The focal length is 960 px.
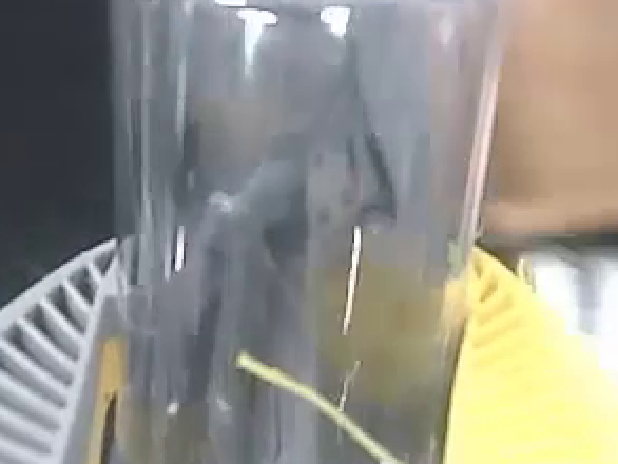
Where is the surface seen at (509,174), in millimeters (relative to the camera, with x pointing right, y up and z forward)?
(65, 19, 312)

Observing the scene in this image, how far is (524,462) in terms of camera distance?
0.313ft

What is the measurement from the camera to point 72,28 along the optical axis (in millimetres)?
330

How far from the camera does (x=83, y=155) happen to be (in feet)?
1.063

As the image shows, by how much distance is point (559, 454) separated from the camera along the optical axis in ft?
0.313

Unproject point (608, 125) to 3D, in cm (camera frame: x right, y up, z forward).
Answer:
(9.6, 3.4, 31.0)

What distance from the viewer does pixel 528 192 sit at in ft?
1.021

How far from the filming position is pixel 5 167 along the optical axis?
0.326m

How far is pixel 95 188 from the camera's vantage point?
32.2 centimetres

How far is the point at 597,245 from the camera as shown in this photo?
1.005ft

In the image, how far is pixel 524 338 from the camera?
0.114m
